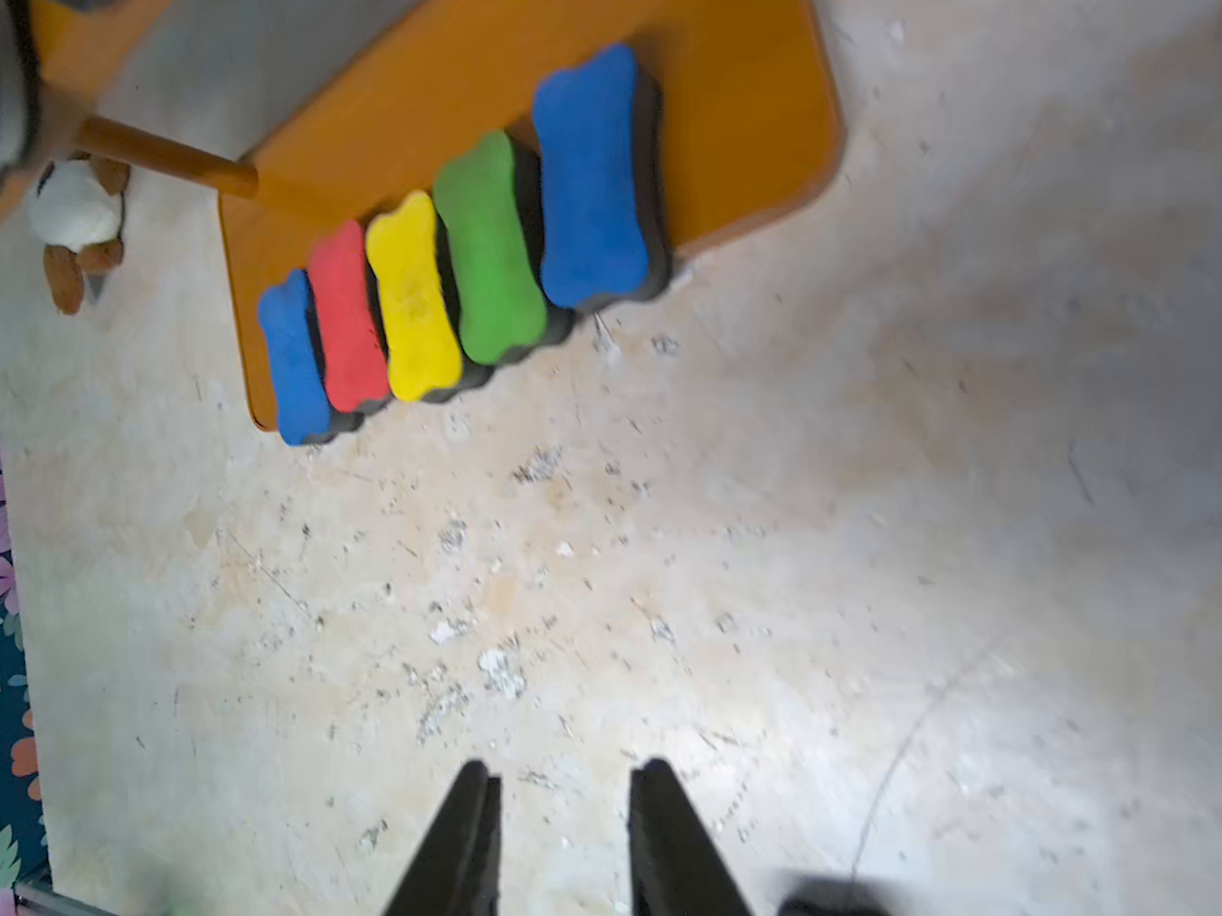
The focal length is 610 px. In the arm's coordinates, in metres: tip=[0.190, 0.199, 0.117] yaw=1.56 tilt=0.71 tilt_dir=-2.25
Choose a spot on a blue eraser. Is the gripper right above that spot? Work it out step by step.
Blue eraser: pixel (605, 247)
Spot straight below the gripper: (757, 605)
Gap right in the picture ≈ -0.038 m
Gap up in the picture ≈ 0.103 m
Picture right, in the arm's axes = (cos(yaw), sin(yaw)) = (cos(1.56), sin(1.56)) = (0.011, 1.000)
Picture up, in the arm's axes = (-sin(yaw), cos(yaw)) = (-1.000, 0.011)
Move = gap right * picture right + gap up * picture up = -0.038 * (0.011, 1.000) + 0.103 * (-1.000, 0.011) = (-0.103, -0.037) m
Goal = tip + move = (0.190, 0.199) + (-0.103, -0.037) = (0.087, 0.162) m
Distance to move = sqrt((-0.103)^2 + (-0.037)^2) = 0.109 m
Lined up (within 0.02 m)? 0.109 >= 0.02, so no
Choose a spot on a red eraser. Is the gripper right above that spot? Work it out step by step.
Red eraser: pixel (358, 386)
Spot straight below the gripper: (757, 605)
Gap right in the picture ≈ -0.148 m
Gap up in the picture ≈ 0.065 m
Picture right, in the arm's axes = (cos(yaw), sin(yaw)) = (cos(1.56), sin(1.56)) = (0.011, 1.000)
Picture up, in the arm's axes = (-sin(yaw), cos(yaw)) = (-1.000, 0.011)
Move = gap right * picture right + gap up * picture up = -0.148 * (0.011, 1.000) + 0.065 * (-1.000, 0.011) = (-0.067, -0.147) m
Goal = tip + move = (0.190, 0.199) + (-0.067, -0.147) = (0.123, 0.052) m
Distance to move = sqrt((-0.067)^2 + (-0.147)^2) = 0.162 m
Lined up (within 0.02 m)? 0.162 >= 0.02, so no
